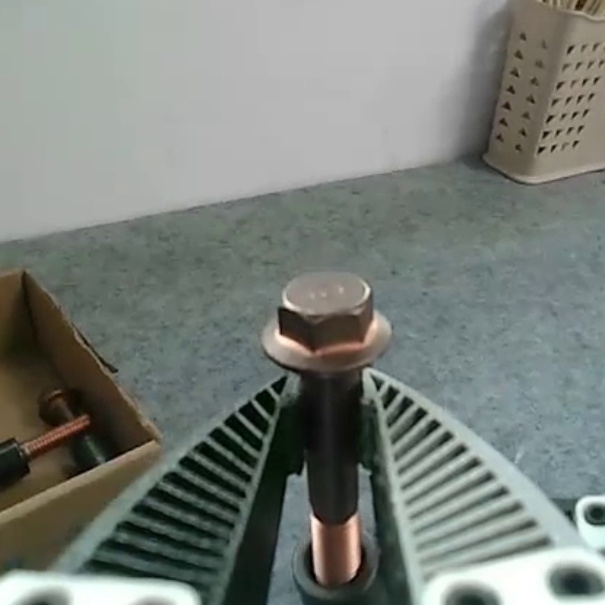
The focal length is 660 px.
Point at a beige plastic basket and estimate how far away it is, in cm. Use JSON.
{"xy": [576, 65], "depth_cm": 61.7}
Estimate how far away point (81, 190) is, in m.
0.468
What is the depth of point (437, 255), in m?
0.514
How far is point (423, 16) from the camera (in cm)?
57.0
